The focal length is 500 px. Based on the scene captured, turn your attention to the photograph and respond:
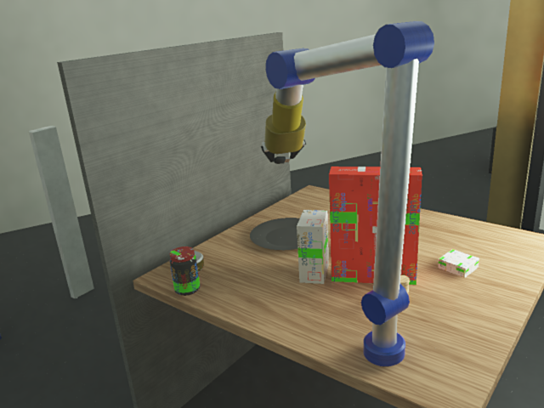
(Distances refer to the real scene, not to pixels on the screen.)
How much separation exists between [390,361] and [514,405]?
38.37 inches

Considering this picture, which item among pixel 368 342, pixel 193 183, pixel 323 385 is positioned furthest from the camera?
pixel 323 385

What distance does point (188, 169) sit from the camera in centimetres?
161.0

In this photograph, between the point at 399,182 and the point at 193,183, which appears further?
the point at 193,183

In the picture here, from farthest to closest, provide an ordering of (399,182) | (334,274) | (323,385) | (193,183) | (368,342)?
1. (323,385)
2. (193,183)
3. (334,274)
4. (368,342)
5. (399,182)

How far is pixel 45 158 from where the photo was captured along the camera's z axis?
2269 millimetres

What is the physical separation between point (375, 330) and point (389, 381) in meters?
0.10

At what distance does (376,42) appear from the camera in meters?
0.78

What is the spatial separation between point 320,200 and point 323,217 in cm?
54.4

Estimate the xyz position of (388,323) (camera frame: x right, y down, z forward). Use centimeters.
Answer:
(23.0, 23.5, 98.0)

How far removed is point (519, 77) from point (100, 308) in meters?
2.19

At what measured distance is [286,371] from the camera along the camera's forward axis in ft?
6.31

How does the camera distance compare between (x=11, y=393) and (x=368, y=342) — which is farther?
(x=11, y=393)

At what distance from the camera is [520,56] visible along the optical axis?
7.035ft

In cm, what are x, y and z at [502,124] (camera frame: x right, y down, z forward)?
(107.6, -37.1, 228.8)

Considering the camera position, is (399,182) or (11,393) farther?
(11,393)

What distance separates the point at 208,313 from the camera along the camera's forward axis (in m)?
1.23

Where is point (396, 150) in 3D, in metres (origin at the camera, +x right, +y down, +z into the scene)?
(0.208, -0.090, 0.832)

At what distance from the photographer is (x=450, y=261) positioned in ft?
4.30

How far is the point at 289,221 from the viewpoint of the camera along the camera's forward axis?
5.426 feet

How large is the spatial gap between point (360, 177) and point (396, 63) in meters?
0.45

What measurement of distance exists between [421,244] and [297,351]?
58.9 cm

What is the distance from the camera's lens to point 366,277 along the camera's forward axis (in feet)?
4.23
